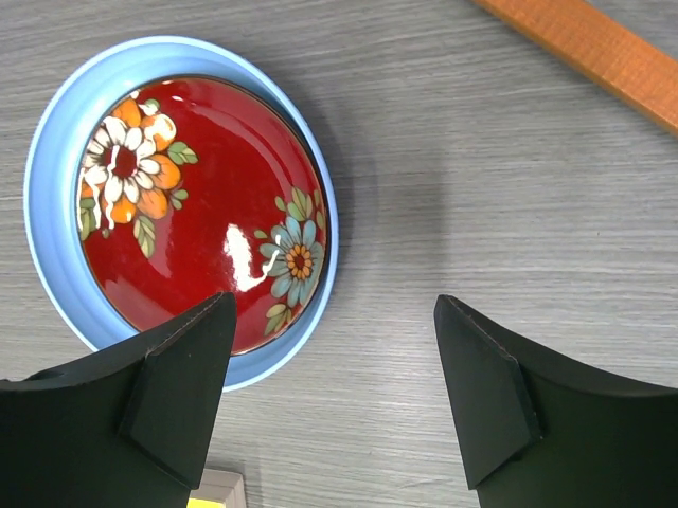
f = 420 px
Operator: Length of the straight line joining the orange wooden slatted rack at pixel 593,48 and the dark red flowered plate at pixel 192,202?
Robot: roughly 8.2 inches
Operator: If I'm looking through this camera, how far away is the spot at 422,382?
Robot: roughly 9.4 inches
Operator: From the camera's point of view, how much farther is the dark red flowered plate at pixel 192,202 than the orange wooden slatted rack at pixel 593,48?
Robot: roughly 2.5 inches
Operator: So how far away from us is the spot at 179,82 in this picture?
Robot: roughly 8.6 inches
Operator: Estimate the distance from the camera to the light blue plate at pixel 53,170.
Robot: roughly 9.7 inches
